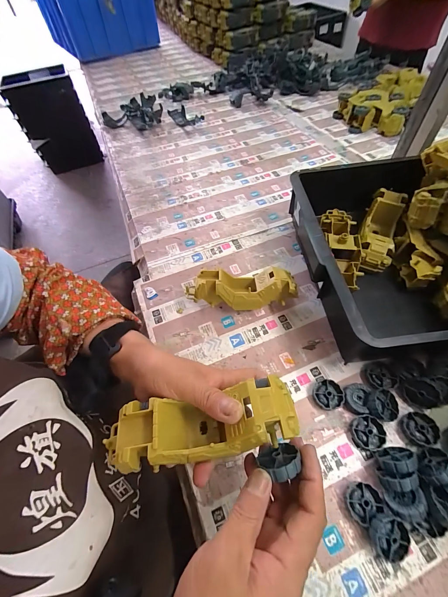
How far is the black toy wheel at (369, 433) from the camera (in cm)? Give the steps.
Edges: (349, 432), (386, 432)
Physical size ≈ 4.6 cm
Size in the image = 386 - 349 = 37 px
Focal length ≈ 260 px
Depth = focal length · physical size / size in the image = 260 · 4.6 / 37 = 32.3 cm
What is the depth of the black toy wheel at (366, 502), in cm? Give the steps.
Edges: (351, 484), (381, 513)
Physical size ≈ 4.7 cm
Size in the image = √((381 - 351)² + (513 - 484)²) = 42 px
Depth = focal length · physical size / size in the image = 260 · 4.7 / 42 = 29.1 cm
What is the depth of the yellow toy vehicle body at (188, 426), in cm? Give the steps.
Edges: (103, 444), (294, 408)
Physical size ≈ 18.0 cm
Size in the image = √((294 - 103)² + (444 - 408)²) = 194 px
Depth = focal length · physical size / size in the image = 260 · 18.0 / 194 = 24.1 cm
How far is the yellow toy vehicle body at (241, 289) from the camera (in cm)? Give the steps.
Edges: (186, 293), (297, 287)
Physical size ≈ 18.0 cm
Size in the image = √((297 - 186)² + (293 - 287)²) = 111 px
Depth = focal length · physical size / size in the image = 260 · 18.0 / 111 = 42.2 cm
